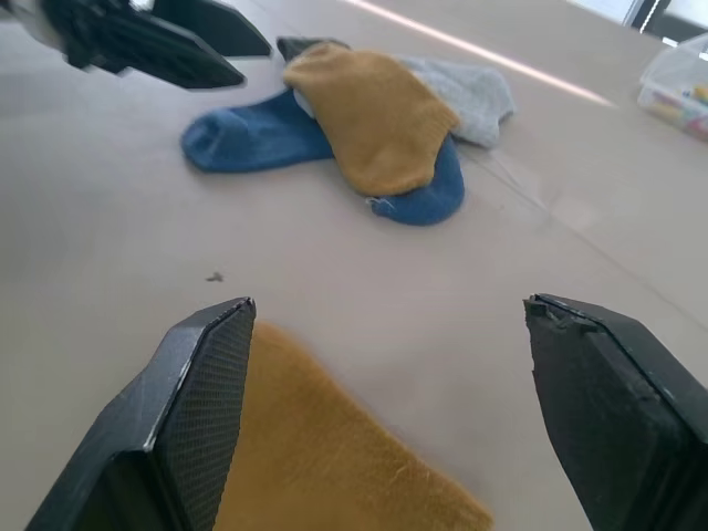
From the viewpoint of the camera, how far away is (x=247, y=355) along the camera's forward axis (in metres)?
0.100

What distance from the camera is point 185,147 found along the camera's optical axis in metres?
0.302

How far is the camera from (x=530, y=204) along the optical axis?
0.306m

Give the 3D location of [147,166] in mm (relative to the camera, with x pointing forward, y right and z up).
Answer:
(298, -138, 68)

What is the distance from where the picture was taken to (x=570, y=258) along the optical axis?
275 mm

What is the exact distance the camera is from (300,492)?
16.5 centimetres

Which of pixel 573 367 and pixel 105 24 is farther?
pixel 105 24

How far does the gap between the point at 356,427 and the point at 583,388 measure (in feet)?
0.405

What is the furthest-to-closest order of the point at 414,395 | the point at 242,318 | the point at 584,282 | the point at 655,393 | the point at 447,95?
the point at 447,95 > the point at 584,282 > the point at 414,395 > the point at 242,318 > the point at 655,393

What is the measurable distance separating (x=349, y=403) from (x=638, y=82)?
1.552ft

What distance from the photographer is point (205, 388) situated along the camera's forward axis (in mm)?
71

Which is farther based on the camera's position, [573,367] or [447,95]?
[447,95]

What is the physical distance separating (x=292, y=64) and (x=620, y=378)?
0.313 meters

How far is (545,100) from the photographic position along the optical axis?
41.1cm

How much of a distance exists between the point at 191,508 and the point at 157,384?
0.062 ft

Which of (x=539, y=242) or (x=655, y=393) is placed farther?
(x=539, y=242)

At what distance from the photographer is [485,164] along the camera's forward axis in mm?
332

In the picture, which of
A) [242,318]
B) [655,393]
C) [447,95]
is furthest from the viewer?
[447,95]

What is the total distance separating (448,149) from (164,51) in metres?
0.186

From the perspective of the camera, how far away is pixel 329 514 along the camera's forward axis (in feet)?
0.526

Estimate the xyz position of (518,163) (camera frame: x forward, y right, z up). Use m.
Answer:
(0.338, 0.132, 0.080)

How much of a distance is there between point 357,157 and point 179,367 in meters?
0.235

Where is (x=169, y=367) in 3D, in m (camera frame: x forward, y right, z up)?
(0.068, -0.028, -0.016)
